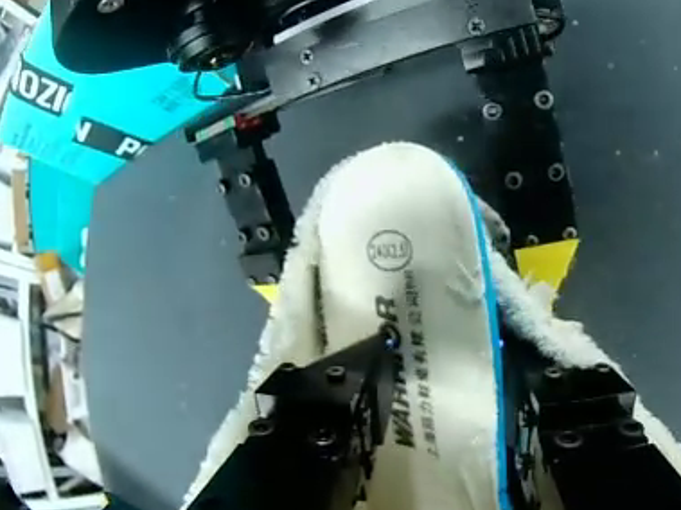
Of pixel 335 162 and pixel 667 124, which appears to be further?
pixel 335 162

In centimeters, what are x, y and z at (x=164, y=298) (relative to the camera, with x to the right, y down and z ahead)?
(-12.4, 3.3, 24.2)

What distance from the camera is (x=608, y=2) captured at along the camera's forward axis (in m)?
0.119

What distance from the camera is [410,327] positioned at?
104 millimetres

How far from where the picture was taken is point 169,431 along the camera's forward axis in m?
0.231

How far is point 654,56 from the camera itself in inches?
4.19

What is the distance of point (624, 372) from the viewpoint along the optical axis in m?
0.105

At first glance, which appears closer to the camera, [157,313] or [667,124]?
[667,124]

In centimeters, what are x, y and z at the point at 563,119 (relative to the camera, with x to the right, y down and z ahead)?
(8.9, -5.5, 12.8)

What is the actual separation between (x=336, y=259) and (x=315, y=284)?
12 mm

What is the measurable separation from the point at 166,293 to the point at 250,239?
134 millimetres

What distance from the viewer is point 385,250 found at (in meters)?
0.109

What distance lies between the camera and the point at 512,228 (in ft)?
0.321

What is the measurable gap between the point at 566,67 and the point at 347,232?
0.394 ft

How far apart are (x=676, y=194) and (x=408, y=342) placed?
11.5 cm

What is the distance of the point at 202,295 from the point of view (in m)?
0.220

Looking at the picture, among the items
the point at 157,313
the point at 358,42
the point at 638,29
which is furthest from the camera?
the point at 157,313
